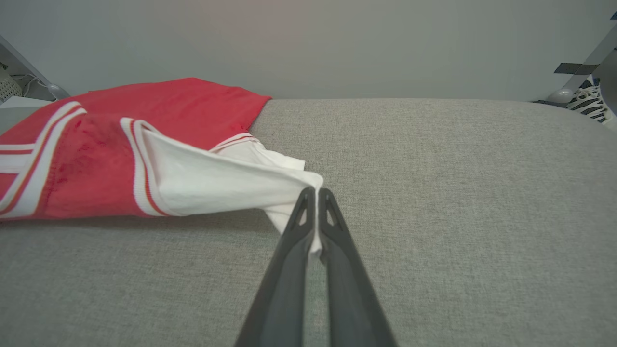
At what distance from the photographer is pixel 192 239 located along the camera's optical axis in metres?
0.170

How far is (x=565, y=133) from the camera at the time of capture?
0.716ft

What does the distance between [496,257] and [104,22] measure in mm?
655

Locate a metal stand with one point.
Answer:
[583,62]

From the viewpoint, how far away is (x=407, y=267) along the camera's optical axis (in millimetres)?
151

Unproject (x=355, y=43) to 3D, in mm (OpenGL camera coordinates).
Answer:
(81, 217, -395)

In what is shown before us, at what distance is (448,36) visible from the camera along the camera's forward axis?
1.203ft

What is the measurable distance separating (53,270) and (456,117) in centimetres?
36.4

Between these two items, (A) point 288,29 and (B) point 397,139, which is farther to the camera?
(A) point 288,29

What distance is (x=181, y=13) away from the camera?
0.388 m

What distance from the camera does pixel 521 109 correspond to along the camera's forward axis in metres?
0.245

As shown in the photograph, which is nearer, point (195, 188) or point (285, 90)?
point (195, 188)

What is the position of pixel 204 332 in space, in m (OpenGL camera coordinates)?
(-0.060, -0.094, -0.137)

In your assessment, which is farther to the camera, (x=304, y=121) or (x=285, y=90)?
(x=285, y=90)

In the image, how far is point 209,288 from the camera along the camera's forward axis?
0.493 feet

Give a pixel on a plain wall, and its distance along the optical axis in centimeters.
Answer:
(337, 44), 40.0 centimeters

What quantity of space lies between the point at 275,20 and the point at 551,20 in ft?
1.368

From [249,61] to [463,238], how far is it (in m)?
0.439

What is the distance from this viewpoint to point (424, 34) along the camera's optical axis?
1.212 feet
